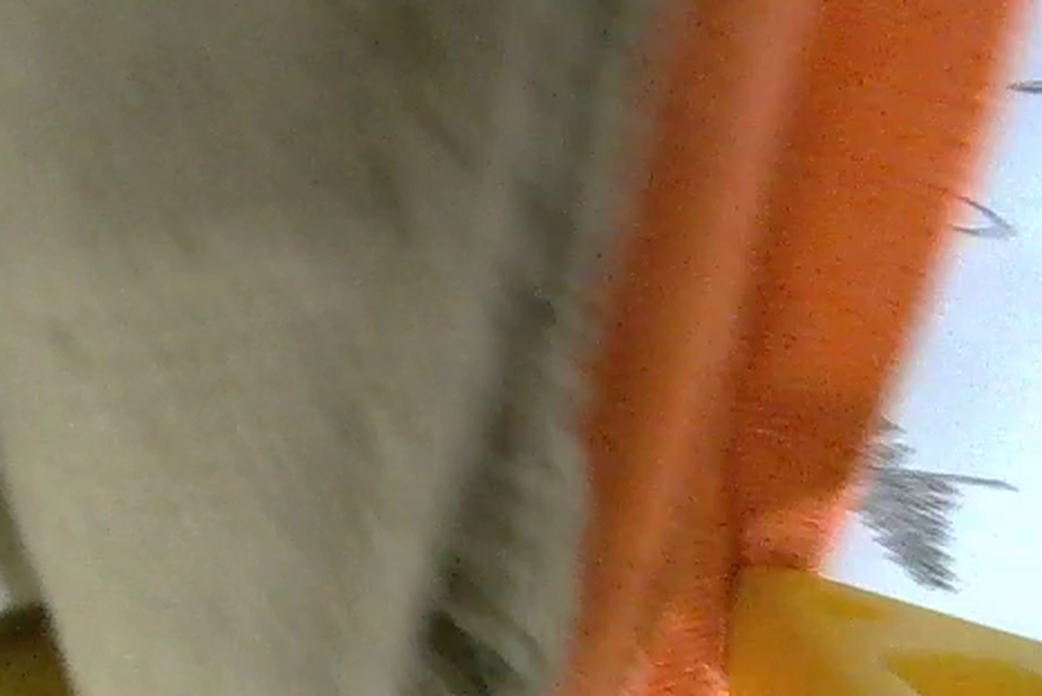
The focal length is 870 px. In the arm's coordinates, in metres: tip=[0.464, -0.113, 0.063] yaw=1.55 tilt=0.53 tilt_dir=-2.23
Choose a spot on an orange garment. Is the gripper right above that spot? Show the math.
Orange garment: at (821, 162)
Going straight down, the gripper lands at: (422, 615)
Offset right in the picture ≈ 0.037 m
Offset up in the picture ≈ 0.048 m
Picture right, in the arm's axes = (cos(yaw), sin(yaw)) = (cos(1.55), sin(1.55)) = (0.021, 1.000)
Picture up, in the arm's axes = (-sin(yaw), cos(yaw)) = (-1.000, 0.021)
Move = offset right · picture right + offset up · picture up = 0.037 · (0.021, 1.000) + 0.048 · (-1.000, 0.021) = (-0.047, 0.038) m
Goal = tip + move = (0.464, -0.113) + (-0.047, 0.038) = (0.417, -0.075) m
Distance to move = √((-0.047)² + 0.038²) = 0.060 m
Lined up (within 0.02 m)? 0.060 ≥ 0.02, so no
